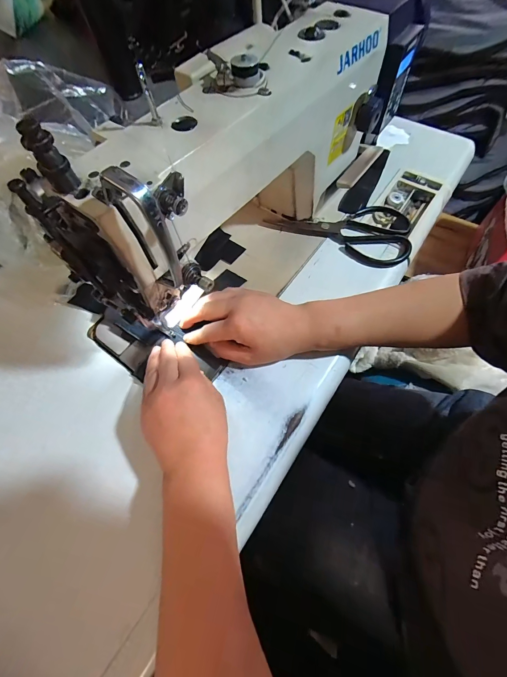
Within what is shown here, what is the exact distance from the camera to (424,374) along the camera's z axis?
643 millimetres

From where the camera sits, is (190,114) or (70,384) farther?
(70,384)

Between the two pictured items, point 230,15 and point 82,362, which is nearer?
point 82,362

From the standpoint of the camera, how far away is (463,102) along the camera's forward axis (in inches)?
44.30

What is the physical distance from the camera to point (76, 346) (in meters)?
0.402

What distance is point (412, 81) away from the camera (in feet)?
3.512

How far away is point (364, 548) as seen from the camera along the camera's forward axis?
1.206 ft

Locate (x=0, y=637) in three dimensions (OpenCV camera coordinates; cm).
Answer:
(-21.8, 25.6, 28.7)

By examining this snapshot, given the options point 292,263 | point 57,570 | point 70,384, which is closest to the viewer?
point 57,570

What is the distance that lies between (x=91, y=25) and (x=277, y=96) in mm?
543

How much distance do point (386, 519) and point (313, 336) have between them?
252mm

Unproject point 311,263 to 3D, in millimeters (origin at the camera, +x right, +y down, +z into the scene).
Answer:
(87, -112, 438)

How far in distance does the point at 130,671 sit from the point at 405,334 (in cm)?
39.6

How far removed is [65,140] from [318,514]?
1.981 ft

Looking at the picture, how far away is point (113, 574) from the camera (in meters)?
0.307

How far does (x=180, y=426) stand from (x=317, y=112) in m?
0.400

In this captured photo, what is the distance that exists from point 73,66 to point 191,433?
1.452m

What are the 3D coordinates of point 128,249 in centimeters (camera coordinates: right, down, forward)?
(-9.4, -6.8, 22.5)

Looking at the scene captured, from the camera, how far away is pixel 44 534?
324 millimetres

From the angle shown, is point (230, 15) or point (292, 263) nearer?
point (292, 263)

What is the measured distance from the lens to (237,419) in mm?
353

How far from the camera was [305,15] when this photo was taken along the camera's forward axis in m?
0.332

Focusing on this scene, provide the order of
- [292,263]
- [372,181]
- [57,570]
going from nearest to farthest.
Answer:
[57,570], [292,263], [372,181]
